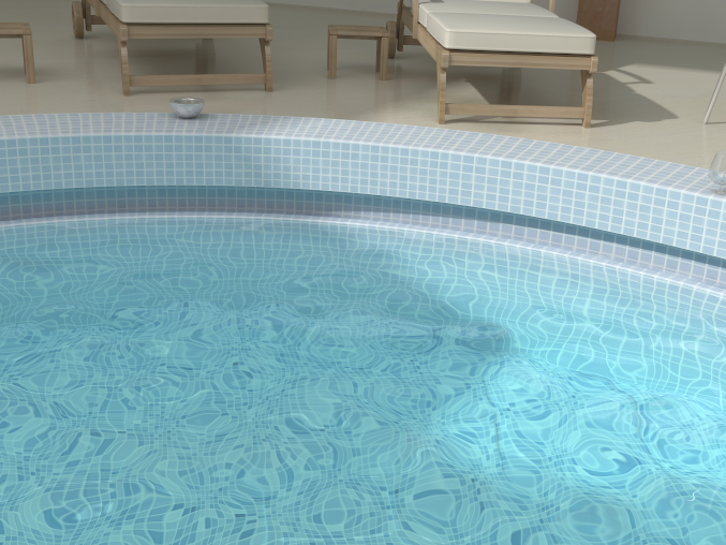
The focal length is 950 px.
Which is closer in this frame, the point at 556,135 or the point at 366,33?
the point at 556,135

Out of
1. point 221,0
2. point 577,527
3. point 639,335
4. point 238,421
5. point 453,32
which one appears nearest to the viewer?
point 577,527

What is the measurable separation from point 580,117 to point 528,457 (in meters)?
2.48

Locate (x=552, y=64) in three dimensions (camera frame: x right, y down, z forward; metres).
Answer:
(0.86, -0.94, 4.25)

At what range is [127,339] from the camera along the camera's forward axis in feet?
9.08

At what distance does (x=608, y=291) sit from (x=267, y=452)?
147cm

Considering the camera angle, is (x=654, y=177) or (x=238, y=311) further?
(x=654, y=177)

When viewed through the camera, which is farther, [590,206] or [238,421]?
[590,206]

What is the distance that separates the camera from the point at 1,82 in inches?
186

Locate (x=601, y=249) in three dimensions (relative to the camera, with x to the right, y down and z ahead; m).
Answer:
(0.90, -0.09, 3.53)

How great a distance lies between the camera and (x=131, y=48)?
5793 millimetres

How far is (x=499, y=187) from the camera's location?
3527mm

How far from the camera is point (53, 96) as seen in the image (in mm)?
4494

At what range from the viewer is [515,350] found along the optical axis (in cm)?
278

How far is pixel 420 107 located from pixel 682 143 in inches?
49.3

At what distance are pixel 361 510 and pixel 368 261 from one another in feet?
4.75

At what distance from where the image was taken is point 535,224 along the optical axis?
11.9 feet

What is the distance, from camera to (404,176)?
11.9 ft

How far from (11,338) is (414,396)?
1157 millimetres

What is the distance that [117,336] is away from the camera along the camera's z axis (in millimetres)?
2787

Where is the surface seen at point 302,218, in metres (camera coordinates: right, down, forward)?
(-0.24, -0.21, 3.78)

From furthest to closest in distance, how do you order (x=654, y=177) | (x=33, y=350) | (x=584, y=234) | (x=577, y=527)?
(x=584, y=234) > (x=654, y=177) > (x=33, y=350) > (x=577, y=527)

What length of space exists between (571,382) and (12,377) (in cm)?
148
